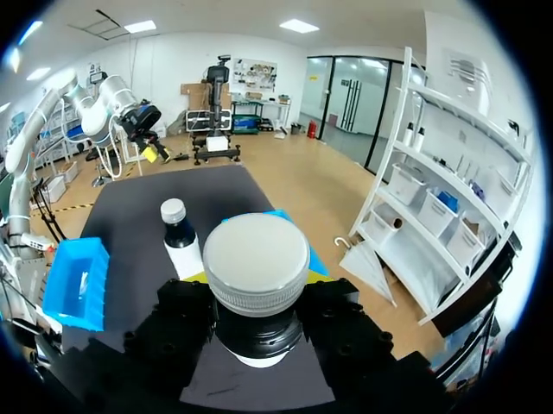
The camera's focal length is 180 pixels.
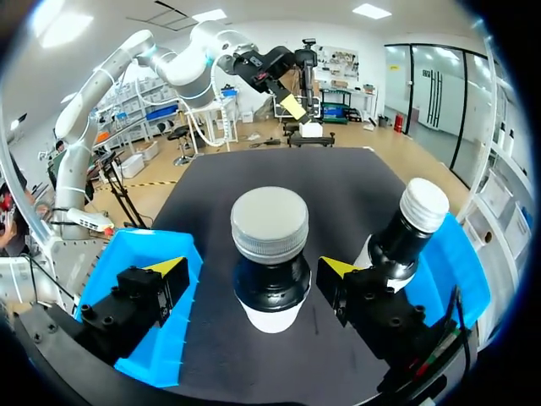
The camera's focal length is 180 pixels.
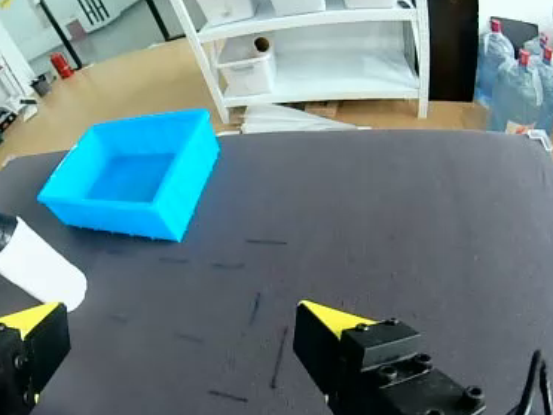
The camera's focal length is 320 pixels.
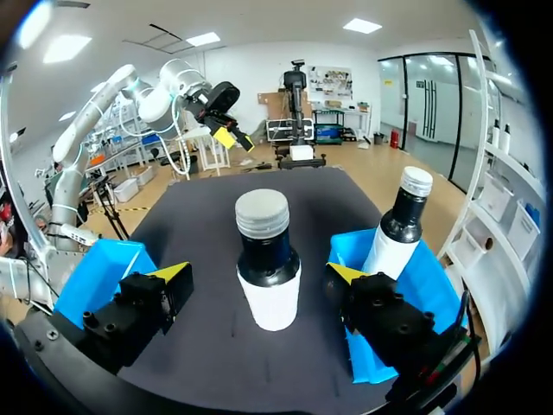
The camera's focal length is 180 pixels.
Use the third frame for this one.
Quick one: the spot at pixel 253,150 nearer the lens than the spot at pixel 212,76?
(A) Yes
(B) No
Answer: A
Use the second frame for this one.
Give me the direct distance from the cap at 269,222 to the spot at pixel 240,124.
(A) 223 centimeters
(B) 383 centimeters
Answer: B
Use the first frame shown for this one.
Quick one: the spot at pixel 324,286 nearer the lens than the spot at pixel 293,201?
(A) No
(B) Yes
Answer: B
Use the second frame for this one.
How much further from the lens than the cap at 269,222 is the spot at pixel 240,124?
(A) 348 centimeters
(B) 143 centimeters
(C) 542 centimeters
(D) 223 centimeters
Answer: A
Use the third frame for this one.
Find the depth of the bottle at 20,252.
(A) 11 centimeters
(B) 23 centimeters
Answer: B
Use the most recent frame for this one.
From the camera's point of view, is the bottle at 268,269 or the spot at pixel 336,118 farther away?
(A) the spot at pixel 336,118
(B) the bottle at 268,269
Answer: A
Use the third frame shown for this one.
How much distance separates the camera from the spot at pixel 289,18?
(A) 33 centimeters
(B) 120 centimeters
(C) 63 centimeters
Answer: B
